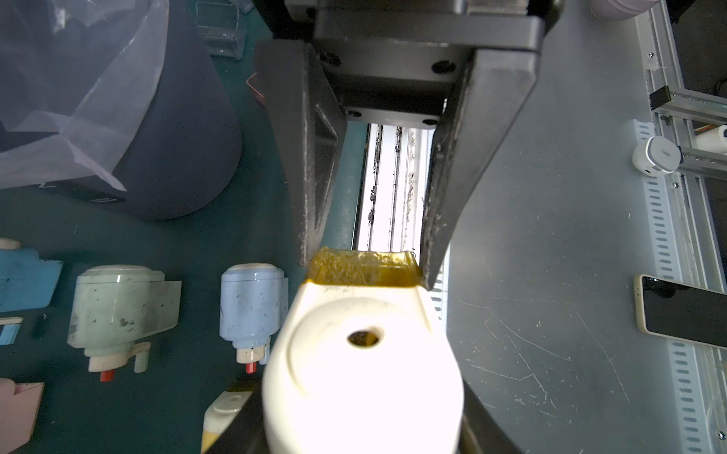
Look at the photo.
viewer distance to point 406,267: 9.3 cm
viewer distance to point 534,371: 33.2 cm
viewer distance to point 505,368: 32.8 cm
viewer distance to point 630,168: 42.1 cm
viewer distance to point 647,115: 45.1 cm
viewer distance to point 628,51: 47.8 cm
